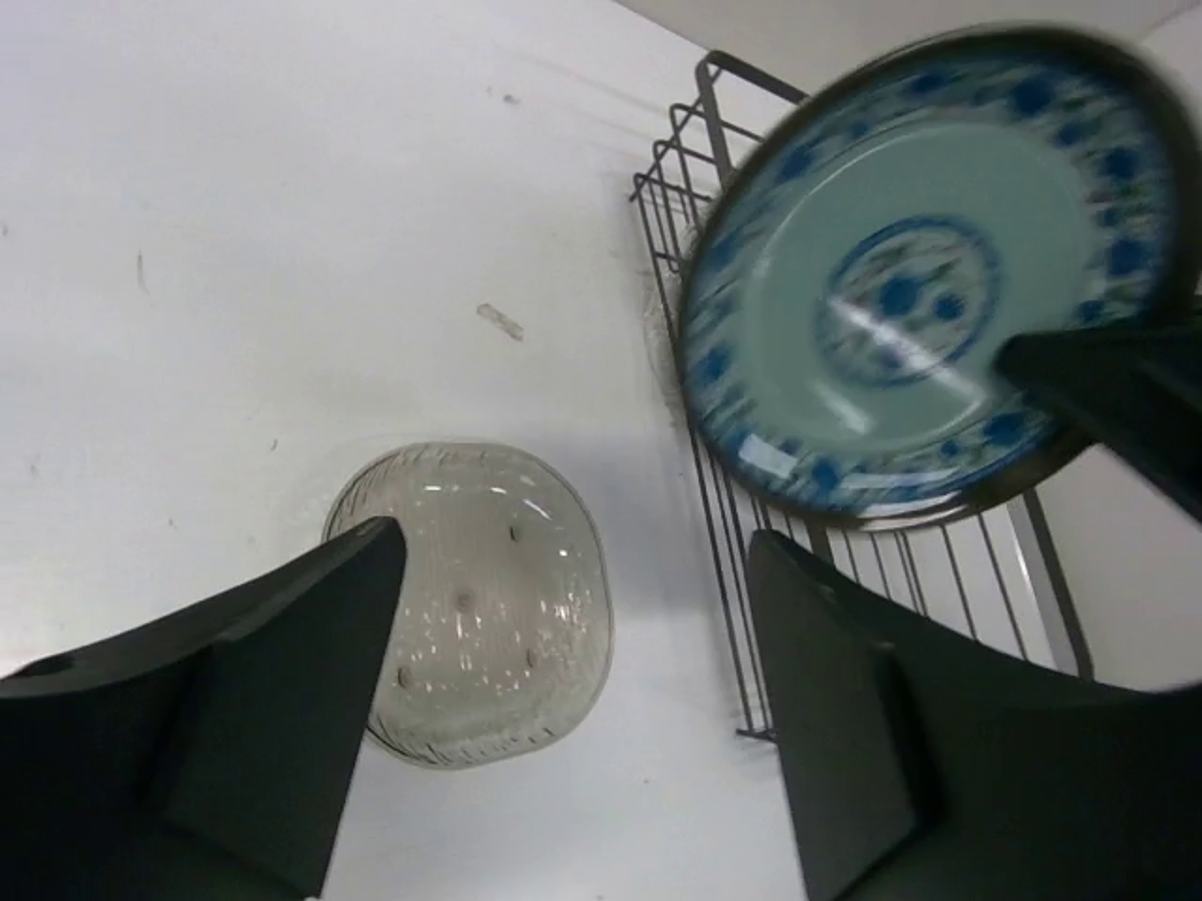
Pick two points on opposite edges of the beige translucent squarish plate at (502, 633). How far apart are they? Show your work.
Physical span ≈ 15.0 cm
Edges: (442, 444), (510, 756)
Span in the image = √((510 - 442)² + (756 - 444)²) = 319 px
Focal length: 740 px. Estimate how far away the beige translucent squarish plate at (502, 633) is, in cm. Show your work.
Depth = focal length × physical span / span in the image = 740 × 15.0 / 319 = 34.8 cm
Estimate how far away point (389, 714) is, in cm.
31.0
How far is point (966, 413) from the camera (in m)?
0.23
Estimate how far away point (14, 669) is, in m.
0.24
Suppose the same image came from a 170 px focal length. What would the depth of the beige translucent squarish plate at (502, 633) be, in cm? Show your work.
Depth = focal length × physical span / span in the image = 170 × 15.0 / 319 = 8.0 cm
